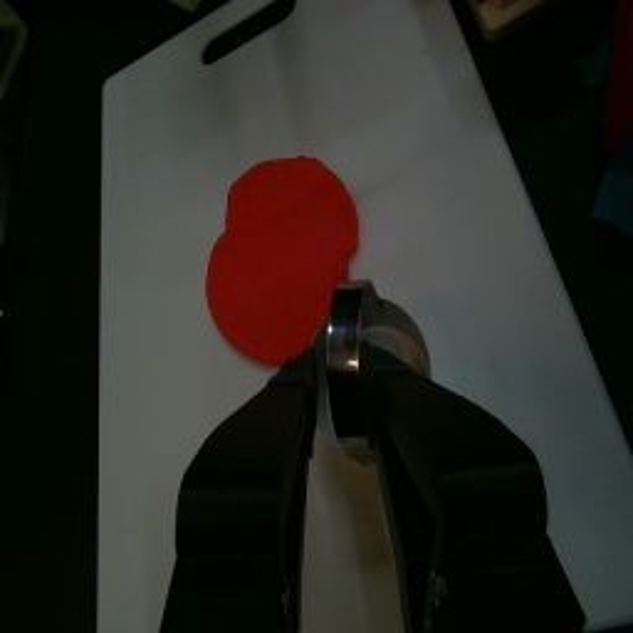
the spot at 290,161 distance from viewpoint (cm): 25.2
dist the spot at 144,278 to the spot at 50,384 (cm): 8.9
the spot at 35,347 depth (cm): 28.9
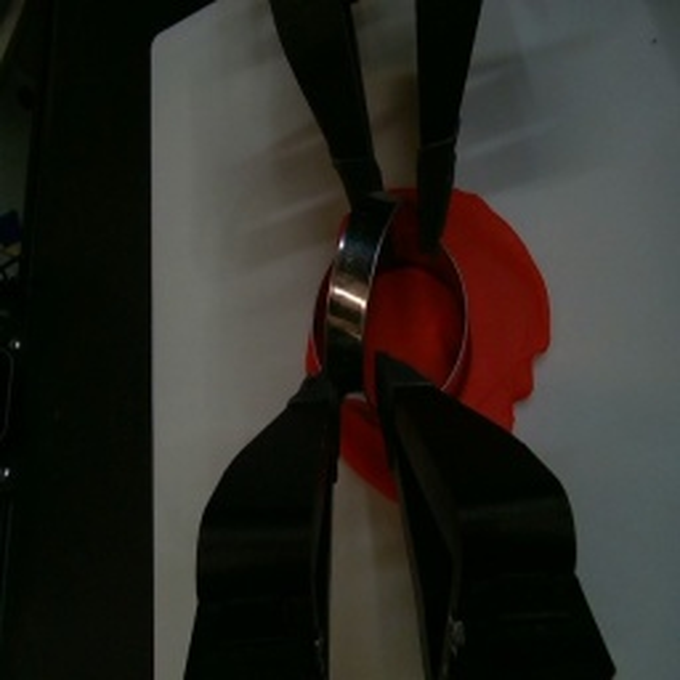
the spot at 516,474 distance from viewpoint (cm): 7.8
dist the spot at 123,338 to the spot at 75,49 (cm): 18.0
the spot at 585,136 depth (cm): 16.8
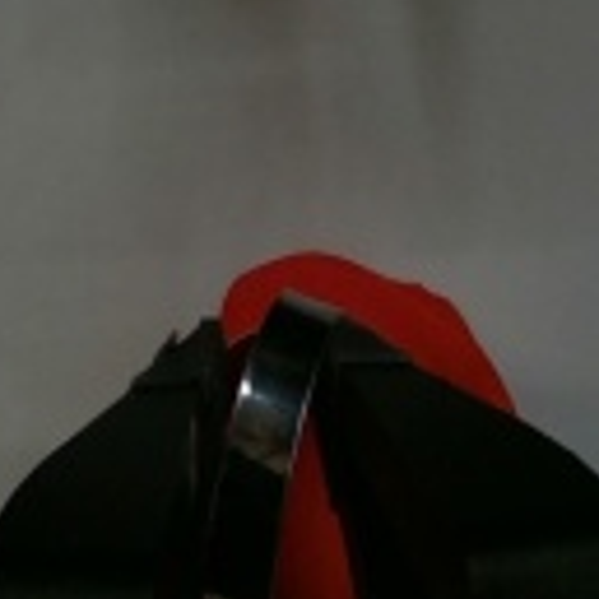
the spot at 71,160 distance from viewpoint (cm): 23.7
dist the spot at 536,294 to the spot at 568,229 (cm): 1.8
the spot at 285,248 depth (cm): 21.9
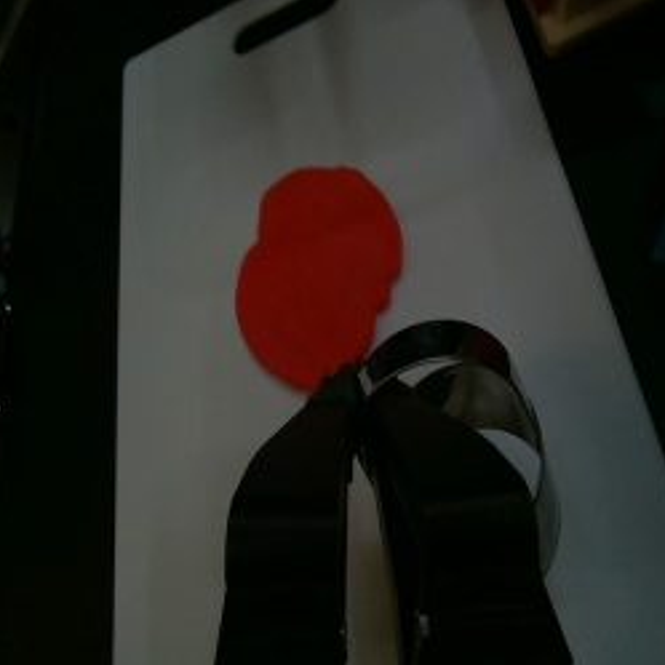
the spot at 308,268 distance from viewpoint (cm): 23.9
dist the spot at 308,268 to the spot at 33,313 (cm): 21.9
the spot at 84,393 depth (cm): 27.1
